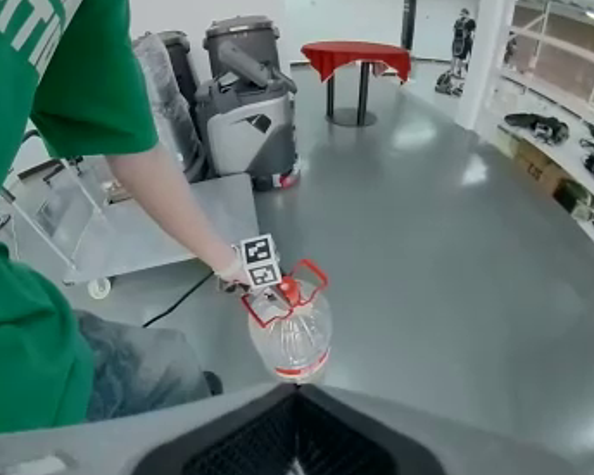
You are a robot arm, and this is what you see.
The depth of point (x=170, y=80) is 138.4 centimeters.
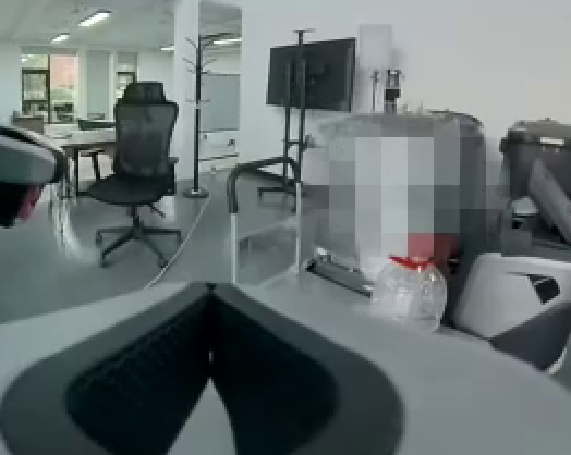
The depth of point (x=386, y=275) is 116.7 centimeters.
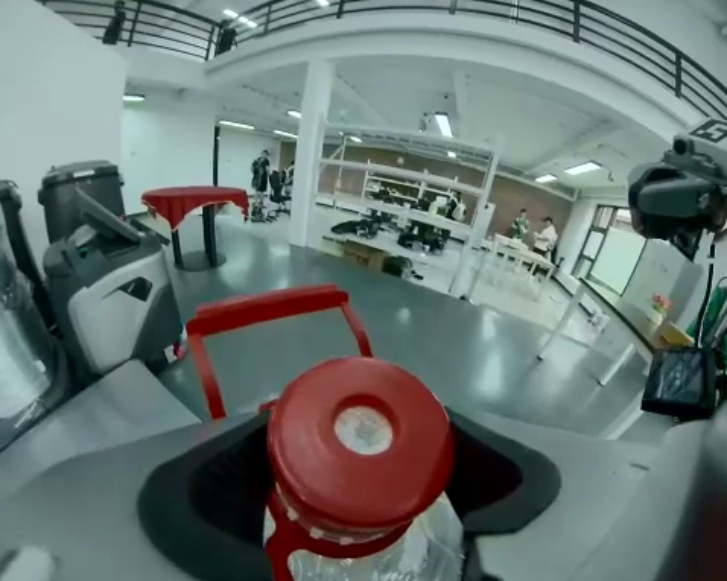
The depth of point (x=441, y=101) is 302.9 centimeters.
